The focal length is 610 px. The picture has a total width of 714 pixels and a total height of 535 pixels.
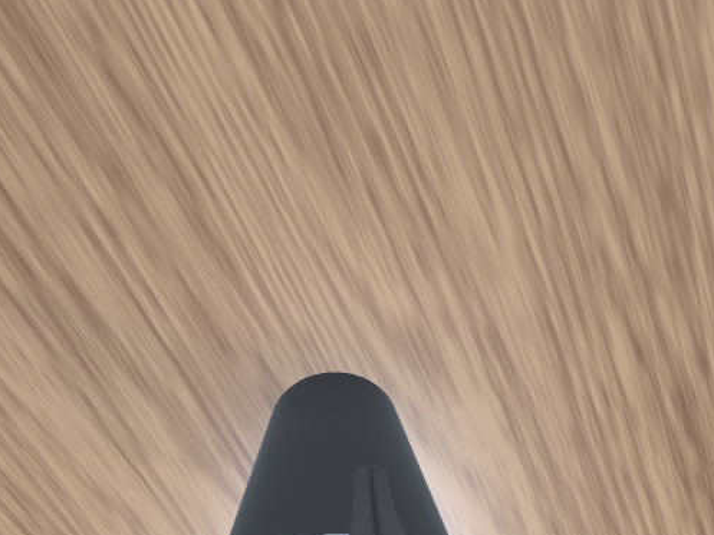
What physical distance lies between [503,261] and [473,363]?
0.047 m

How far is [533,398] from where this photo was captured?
274mm

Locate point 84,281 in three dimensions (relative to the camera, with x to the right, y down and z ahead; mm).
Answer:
(-111, 6, 244)

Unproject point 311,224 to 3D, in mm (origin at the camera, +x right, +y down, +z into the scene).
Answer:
(-18, -17, 241)

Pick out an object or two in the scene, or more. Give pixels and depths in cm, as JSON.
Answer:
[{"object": "cup", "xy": [319, 509], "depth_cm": 17.0}]

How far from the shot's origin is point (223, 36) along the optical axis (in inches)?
8.50

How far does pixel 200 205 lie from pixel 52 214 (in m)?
0.058

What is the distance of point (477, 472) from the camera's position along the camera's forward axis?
287 millimetres

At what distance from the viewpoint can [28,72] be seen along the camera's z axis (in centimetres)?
21.6

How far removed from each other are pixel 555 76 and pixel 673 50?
0.041 meters

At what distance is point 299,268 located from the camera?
24.7cm

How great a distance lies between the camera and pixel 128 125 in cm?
22.4

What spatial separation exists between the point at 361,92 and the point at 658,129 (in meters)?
0.111

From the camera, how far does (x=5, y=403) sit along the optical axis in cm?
26.1

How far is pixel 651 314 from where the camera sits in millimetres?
263
